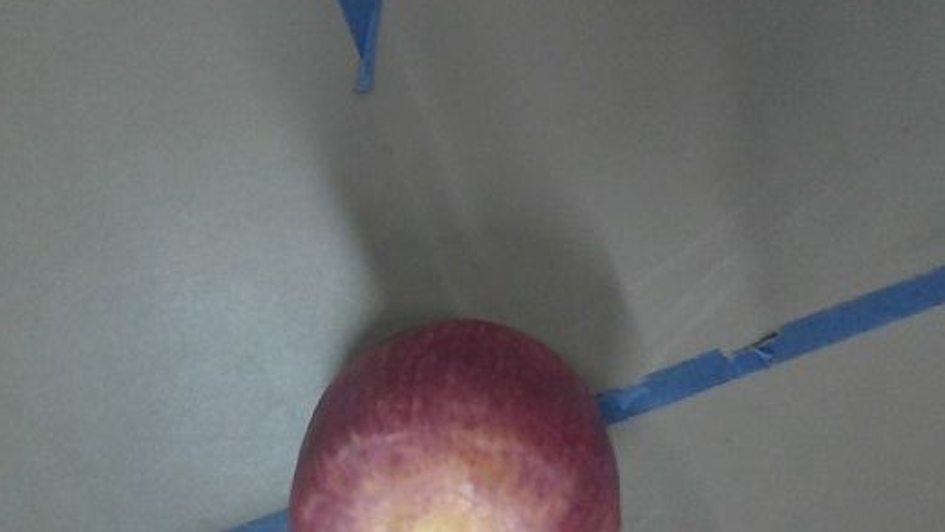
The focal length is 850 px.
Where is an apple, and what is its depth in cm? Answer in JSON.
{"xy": [456, 490], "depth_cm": 15.9}
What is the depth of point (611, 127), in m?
0.206
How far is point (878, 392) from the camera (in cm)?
22.3
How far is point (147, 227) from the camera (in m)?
0.210
